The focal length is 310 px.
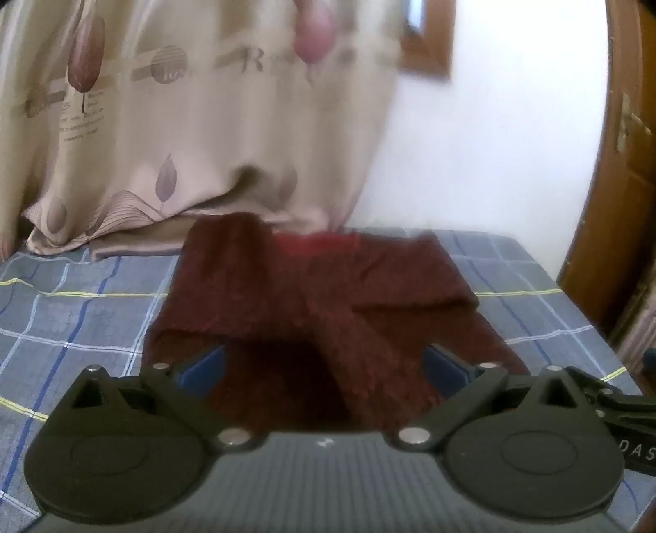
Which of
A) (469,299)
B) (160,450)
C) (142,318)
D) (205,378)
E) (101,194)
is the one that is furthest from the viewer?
(101,194)

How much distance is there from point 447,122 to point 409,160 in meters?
0.111

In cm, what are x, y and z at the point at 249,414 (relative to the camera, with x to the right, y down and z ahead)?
(-6.3, 12.3, 23.9)

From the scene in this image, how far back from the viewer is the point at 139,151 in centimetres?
47.9

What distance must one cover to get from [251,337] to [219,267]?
92 mm

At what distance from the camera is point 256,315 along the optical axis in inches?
12.68

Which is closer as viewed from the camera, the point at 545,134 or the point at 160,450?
the point at 160,450

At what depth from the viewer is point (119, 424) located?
54 millimetres

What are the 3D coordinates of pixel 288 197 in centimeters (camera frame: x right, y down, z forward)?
(-6.4, -13.7, 55.0)

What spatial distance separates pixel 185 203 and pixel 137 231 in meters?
0.107

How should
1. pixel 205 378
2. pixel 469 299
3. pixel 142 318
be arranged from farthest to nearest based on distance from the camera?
pixel 469 299 → pixel 142 318 → pixel 205 378

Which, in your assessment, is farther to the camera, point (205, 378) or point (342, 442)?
point (205, 378)

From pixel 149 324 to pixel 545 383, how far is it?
0.382 meters

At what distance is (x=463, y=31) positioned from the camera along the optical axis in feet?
1.308

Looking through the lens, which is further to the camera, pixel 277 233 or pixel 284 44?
pixel 277 233

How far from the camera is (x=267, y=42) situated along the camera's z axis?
35.3 centimetres

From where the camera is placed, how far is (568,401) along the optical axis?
0.199 ft

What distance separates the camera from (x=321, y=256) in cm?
46.0

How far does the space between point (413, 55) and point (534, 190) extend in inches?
16.29

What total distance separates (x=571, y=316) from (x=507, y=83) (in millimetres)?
467

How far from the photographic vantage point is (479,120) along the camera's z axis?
0.498 meters

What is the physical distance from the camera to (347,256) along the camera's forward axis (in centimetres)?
46.4

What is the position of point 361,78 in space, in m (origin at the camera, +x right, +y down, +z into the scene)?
(0.062, -0.314, 0.425)
